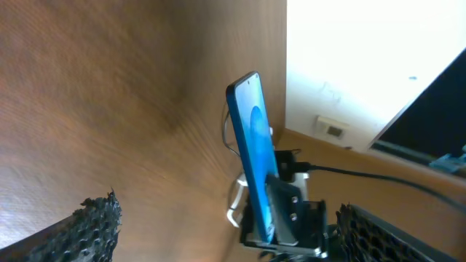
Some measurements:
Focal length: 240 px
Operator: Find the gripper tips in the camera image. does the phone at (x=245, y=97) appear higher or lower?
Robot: Higher.
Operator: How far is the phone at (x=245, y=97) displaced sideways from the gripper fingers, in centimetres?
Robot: Right: 1.0 centimetres.
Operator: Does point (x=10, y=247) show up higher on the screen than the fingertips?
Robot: No.
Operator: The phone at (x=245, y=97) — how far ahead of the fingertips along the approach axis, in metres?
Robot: 0.125 metres.
